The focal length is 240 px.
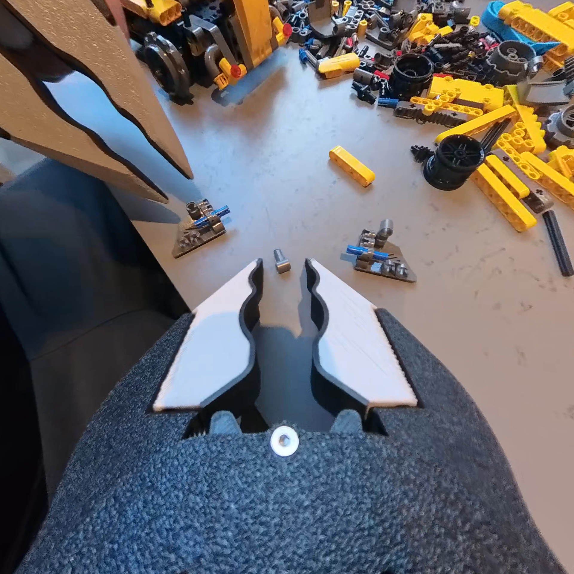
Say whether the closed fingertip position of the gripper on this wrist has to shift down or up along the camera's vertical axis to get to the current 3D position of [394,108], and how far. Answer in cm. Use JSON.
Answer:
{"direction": "up", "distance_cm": 13.5}

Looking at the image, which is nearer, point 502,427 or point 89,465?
point 89,465

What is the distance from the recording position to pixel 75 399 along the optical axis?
198 millimetres

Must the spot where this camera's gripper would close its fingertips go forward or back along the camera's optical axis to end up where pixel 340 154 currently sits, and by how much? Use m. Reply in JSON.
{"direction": "forward", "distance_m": 0.025}

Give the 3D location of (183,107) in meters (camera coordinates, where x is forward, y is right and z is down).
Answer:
(0.206, -0.089, -0.153)

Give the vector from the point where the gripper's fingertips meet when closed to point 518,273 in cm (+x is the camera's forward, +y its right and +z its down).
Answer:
(0.0, 14.7, 0.5)

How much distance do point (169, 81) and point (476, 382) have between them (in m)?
0.30

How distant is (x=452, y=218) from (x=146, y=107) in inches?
7.66

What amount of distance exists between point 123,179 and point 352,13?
278 mm

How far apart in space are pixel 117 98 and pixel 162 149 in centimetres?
2.5

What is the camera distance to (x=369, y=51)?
0.742ft

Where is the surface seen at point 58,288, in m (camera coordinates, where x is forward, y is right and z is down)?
(0.234, -0.223, 0.001)

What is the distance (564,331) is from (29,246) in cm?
44.5

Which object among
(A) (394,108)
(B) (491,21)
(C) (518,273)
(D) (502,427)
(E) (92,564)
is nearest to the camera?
(E) (92,564)

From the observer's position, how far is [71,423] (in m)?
0.19

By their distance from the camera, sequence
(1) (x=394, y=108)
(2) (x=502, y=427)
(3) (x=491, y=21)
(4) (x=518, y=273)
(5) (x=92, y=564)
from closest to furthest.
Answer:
(5) (x=92, y=564) < (2) (x=502, y=427) < (4) (x=518, y=273) < (1) (x=394, y=108) < (3) (x=491, y=21)

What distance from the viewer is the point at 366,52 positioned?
0.22m

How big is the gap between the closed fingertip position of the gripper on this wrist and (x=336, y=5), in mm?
281

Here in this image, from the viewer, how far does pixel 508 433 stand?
0.408ft

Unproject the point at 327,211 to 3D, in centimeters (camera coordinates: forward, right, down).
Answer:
(17.0, 2.9, -5.3)

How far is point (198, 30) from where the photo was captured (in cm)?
17.6

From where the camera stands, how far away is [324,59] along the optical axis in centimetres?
21.3

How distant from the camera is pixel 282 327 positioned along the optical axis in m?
0.14

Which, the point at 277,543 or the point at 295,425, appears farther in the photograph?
the point at 295,425

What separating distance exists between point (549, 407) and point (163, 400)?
7.36 inches

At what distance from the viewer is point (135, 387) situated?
0.07 m

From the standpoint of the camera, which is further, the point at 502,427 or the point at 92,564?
the point at 502,427
